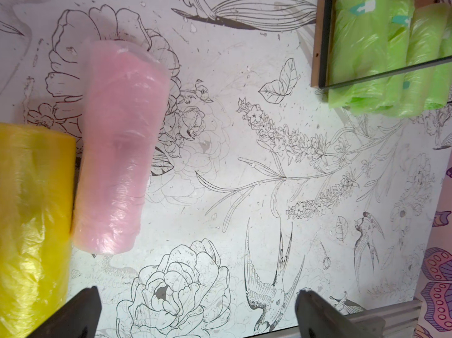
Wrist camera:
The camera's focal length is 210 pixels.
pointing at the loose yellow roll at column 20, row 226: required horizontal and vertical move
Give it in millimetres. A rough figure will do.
107 left, 10 up
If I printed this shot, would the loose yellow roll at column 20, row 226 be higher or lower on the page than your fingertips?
higher
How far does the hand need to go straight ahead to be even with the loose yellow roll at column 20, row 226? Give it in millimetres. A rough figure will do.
38
